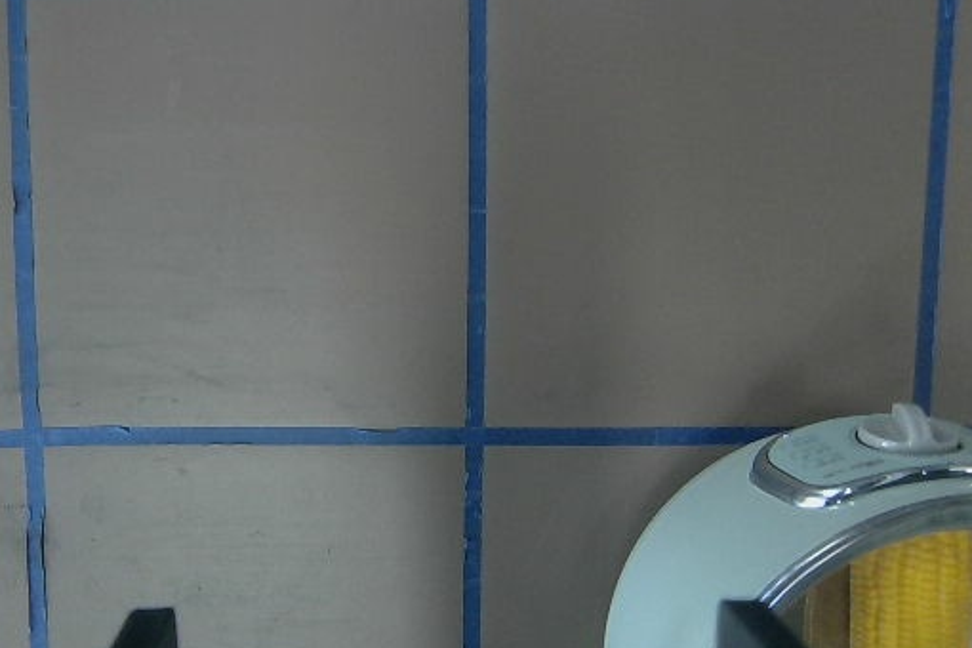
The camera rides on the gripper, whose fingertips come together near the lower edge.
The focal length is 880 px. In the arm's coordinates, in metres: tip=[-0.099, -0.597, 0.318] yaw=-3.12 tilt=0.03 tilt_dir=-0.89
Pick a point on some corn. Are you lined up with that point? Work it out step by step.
Corn: pixel (910, 589)
Where the gripper would land: (405, 367)
Offset right in the picture ≈ 0.220 m
Offset up in the picture ≈ -0.088 m
Picture right, in the arm's axes = (cos(yaw), sin(yaw)) = (cos(-3.12), sin(-3.12)) = (-1.000, -0.022)
Picture up, in the arm's axes = (-sin(yaw), cos(yaw)) = (0.022, -1.000)
Move = offset right * picture right + offset up * picture up = 0.220 * (-1.000, -0.022) + (-0.088) * (0.022, -1.000) = (-0.222, 0.083) m
Target = tip + move = (-0.099, -0.597) + (-0.222, 0.083) = (-0.321, -0.514) m
Distance to move = sqrt((-0.222)^2 + 0.083^2) = 0.237 m
Lined up (within 0.02 m)? 0.237 >= 0.02, so no
